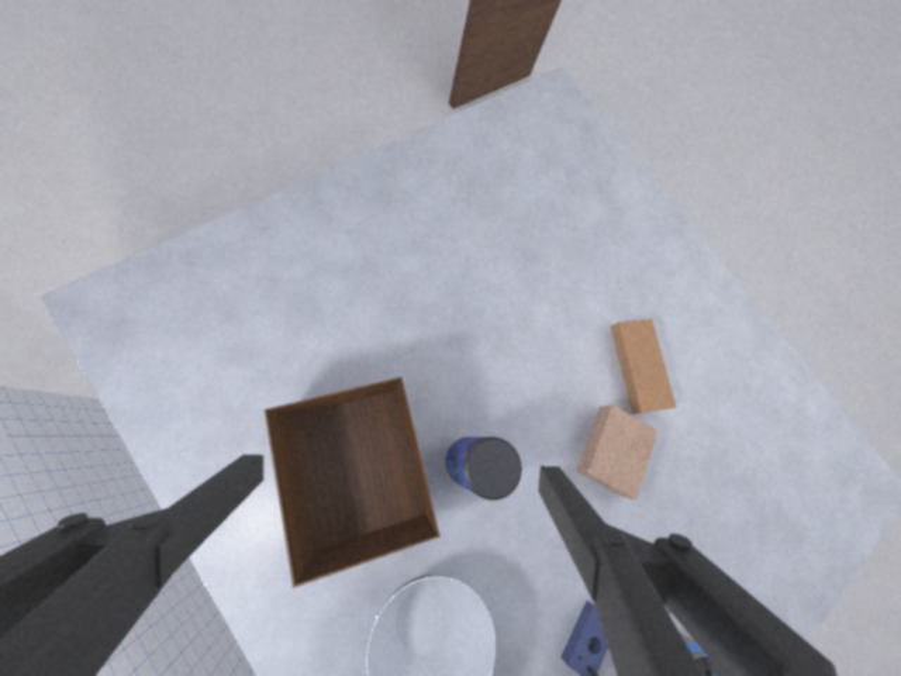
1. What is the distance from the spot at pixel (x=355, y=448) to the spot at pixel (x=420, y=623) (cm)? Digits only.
22.3
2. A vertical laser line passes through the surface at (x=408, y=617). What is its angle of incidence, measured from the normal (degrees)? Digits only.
0
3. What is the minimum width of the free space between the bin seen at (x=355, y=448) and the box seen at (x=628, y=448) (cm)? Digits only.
22.2
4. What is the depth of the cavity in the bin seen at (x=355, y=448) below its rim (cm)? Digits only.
11.1
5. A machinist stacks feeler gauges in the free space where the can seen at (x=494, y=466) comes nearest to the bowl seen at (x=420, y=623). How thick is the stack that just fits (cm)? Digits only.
9.1
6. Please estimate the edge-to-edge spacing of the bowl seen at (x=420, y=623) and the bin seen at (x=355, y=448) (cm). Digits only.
4.4
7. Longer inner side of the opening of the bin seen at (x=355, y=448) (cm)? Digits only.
16.6
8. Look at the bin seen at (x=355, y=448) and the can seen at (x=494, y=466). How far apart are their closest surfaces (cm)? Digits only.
3.9
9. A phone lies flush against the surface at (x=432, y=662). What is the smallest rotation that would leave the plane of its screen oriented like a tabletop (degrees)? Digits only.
54
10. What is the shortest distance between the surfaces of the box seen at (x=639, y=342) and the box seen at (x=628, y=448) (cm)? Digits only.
1.5
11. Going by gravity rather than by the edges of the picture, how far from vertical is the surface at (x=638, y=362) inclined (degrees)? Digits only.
90
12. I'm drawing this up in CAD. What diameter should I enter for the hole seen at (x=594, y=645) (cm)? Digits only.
1.9
